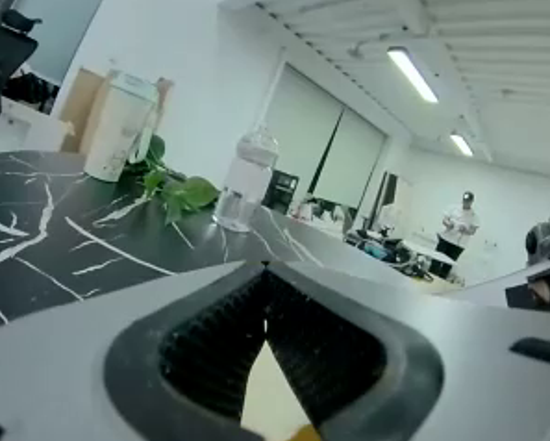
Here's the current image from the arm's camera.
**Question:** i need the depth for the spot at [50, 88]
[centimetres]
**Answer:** 225.5 centimetres

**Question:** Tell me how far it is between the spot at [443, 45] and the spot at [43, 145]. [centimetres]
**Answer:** 405.6 centimetres

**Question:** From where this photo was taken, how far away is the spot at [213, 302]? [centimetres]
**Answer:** 8.9 centimetres

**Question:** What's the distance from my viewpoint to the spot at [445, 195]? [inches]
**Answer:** 217.0 inches

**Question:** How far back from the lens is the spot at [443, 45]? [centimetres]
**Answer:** 231.0 centimetres

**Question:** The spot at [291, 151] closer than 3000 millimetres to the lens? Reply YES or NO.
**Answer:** NO

